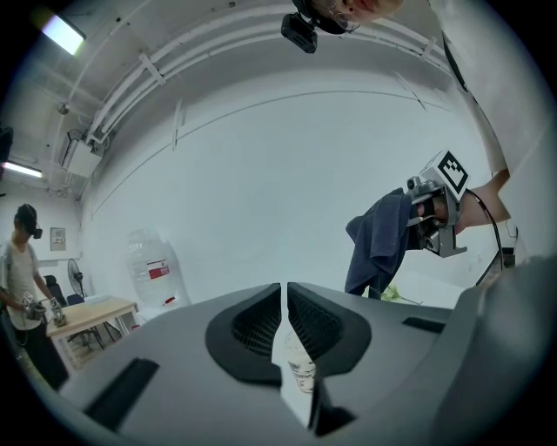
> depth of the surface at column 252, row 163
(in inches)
31.4 inches
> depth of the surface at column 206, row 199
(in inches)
31.9 inches
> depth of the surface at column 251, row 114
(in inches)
32.9 inches
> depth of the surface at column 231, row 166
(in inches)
31.9 inches
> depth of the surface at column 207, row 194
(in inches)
32.0 inches
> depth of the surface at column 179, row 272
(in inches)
30.6 inches
